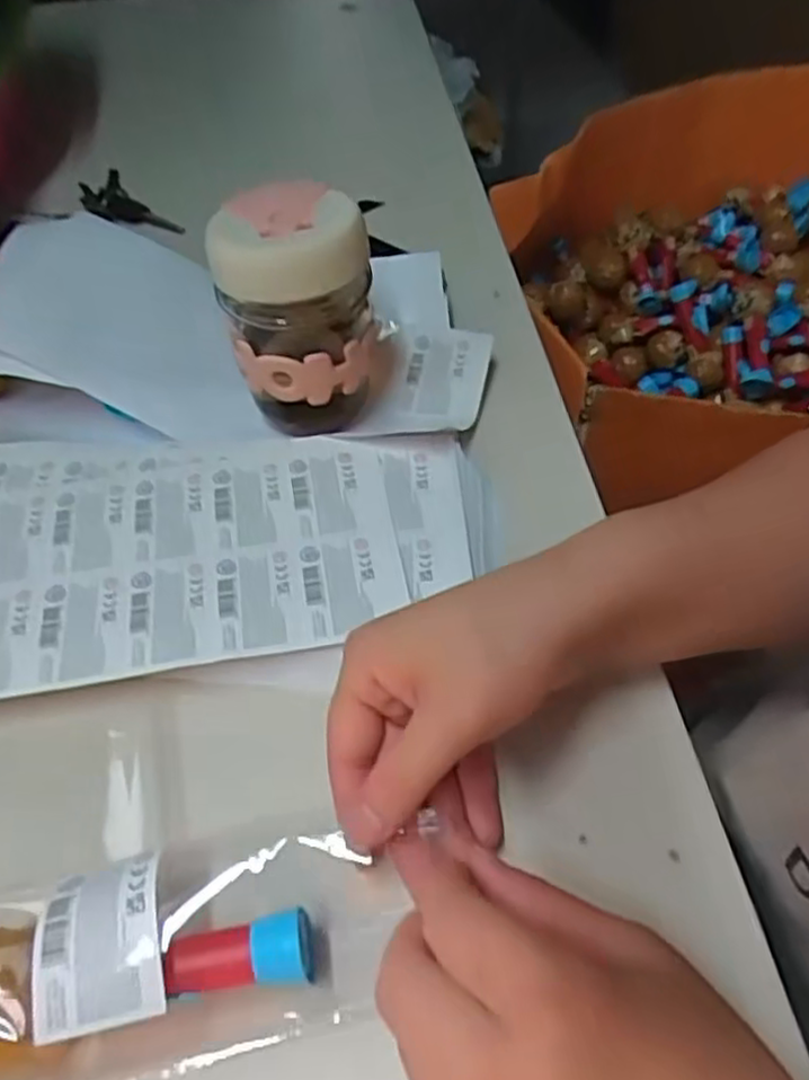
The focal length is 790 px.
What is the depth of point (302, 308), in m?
0.39
